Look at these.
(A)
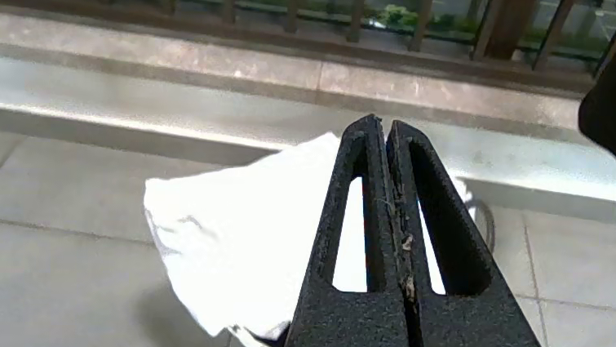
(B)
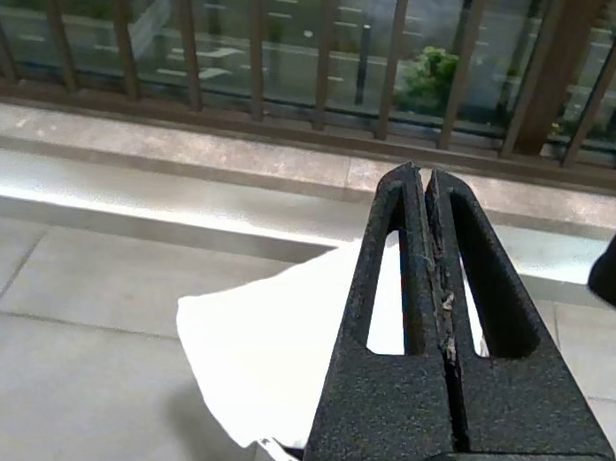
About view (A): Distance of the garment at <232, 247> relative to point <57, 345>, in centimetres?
48.8 centimeters
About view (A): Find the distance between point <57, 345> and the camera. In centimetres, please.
95.8 centimeters
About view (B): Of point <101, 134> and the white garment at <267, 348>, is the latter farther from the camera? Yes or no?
no
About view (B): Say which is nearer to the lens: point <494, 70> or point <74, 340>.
point <494, 70>
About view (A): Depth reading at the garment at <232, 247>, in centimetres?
67.4 centimeters
